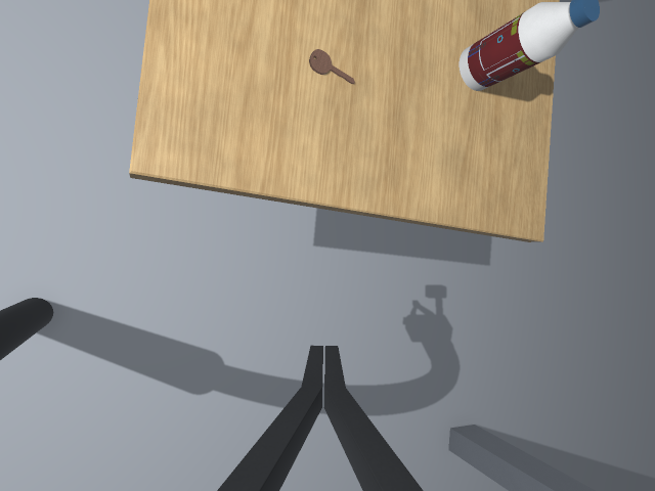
Input: What's the camera's distance to the bottle at (x=524, y=41)?
Output: It's 0.42m away.
Input: Along the viewing direction, how far away is the key at (x=325, y=65)?
Output: It's 0.41m away.
Input: How far back from the lens is pixel (x=268, y=330)?
Output: 1.33m from the camera.
